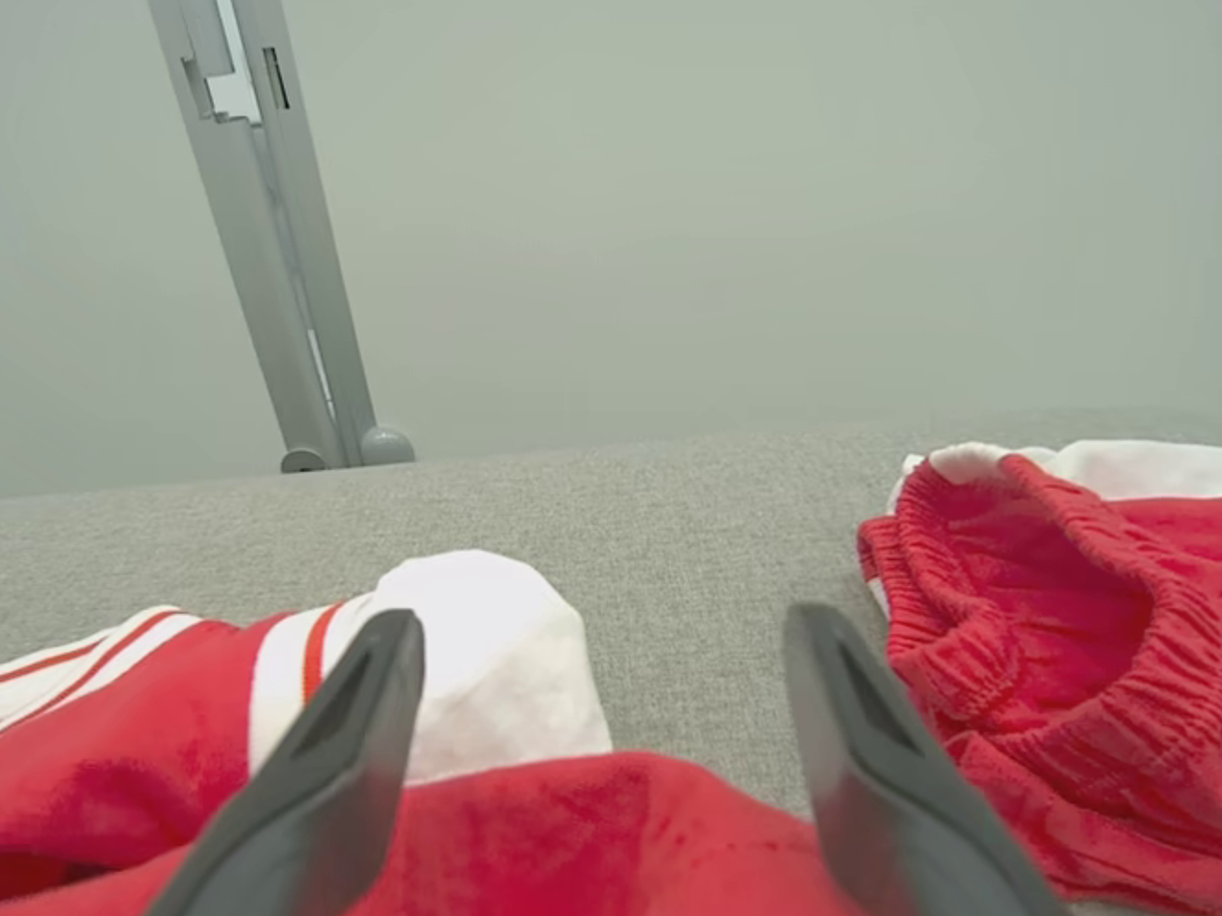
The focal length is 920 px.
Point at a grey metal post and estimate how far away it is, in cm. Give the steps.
Location: (255, 155)
Edge pixels: (209, 196), (316, 166)
Span in the image = sqrt((316 - 209)^2 + (196 - 166)^2) = 111 px
Real span ≈ 7.4 cm
Depth = focal length * real span / span in the image = 920 * 7.4 / 111 = 61.3 cm
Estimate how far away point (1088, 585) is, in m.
0.219
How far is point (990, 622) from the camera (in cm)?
18.9
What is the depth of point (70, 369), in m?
0.663
